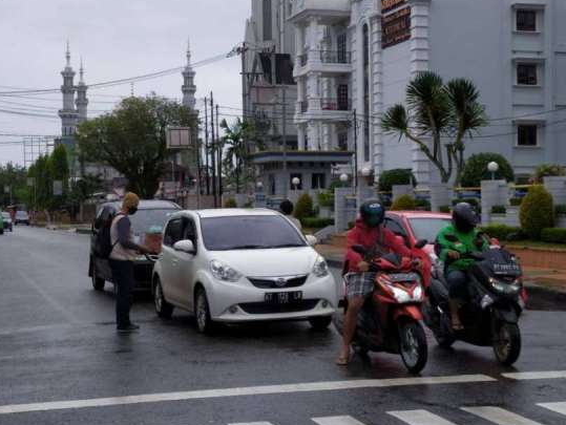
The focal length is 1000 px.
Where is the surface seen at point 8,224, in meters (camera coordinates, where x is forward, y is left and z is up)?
(73.50, 20.38, -0.87)

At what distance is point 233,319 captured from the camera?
39.9 ft

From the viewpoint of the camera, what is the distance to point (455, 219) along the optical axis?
401 inches

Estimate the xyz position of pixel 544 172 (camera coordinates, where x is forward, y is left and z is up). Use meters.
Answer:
(29.95, -7.71, 1.18)

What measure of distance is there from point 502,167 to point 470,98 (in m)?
4.47

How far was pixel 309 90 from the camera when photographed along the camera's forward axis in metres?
60.9

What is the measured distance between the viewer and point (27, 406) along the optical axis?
8.40m

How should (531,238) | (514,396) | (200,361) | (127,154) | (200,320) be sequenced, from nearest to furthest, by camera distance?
(514,396) < (200,361) < (200,320) < (531,238) < (127,154)

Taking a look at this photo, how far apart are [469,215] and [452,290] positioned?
0.79 m

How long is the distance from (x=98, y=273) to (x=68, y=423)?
12427 mm

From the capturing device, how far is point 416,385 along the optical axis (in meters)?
9.03

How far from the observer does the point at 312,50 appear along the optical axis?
59.2 metres

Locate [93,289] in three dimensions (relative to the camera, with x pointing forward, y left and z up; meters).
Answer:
(20.36, 3.87, -1.57)

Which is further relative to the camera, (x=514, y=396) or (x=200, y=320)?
(x=200, y=320)

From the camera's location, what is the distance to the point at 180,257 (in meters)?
13.7

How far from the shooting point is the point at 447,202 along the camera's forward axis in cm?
3165

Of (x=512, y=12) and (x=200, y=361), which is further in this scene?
(x=512, y=12)

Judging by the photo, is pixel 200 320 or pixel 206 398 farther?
pixel 200 320

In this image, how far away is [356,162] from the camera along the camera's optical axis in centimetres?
5590

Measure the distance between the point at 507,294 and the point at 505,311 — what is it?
0.74 ft

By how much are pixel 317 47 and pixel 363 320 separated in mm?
50559

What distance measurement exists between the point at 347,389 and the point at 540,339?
4.27 metres

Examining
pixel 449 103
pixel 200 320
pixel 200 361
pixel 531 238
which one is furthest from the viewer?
pixel 449 103
